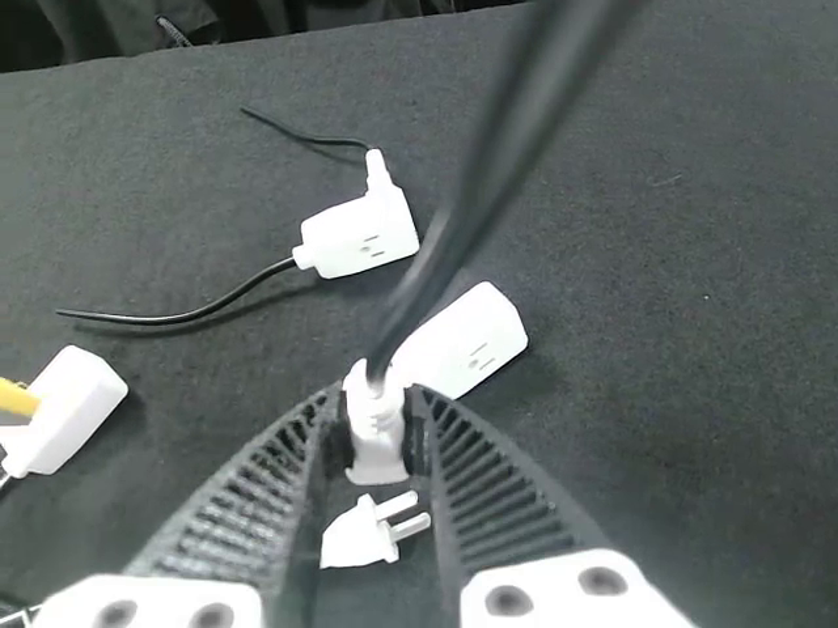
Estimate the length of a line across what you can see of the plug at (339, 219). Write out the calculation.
True span: about 4.9 cm
Edges: (301, 233), (405, 197)
Span in pixels = sqrt((405 - 301)^2 + (233 - 197)^2) = 110 px
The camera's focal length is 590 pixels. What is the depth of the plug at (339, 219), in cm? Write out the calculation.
Depth = focal length * true span / span in pixels = 590 * 4.9 / 110 = 26.3 cm
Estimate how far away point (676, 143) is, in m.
0.27
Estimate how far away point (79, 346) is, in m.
0.28
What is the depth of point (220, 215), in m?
0.31
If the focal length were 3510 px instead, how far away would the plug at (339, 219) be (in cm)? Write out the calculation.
Depth = focal length * true span / span in pixels = 3510 * 4.9 / 110 = 156.4 cm
